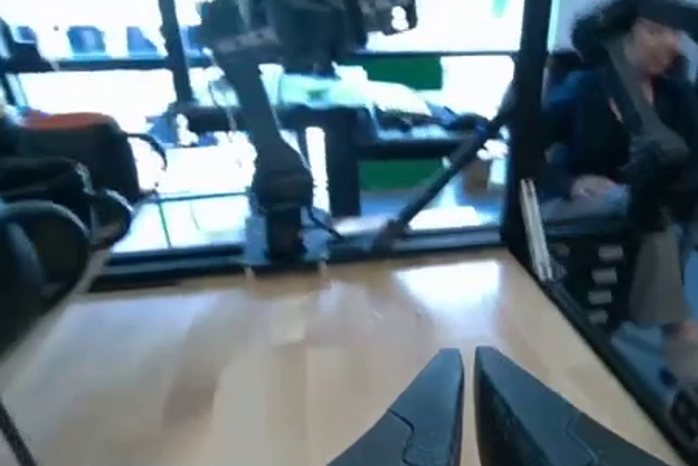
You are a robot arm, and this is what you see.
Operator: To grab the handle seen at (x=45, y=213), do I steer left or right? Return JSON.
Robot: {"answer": "left"}
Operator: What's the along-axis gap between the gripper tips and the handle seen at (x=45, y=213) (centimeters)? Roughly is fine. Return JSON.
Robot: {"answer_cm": 24}
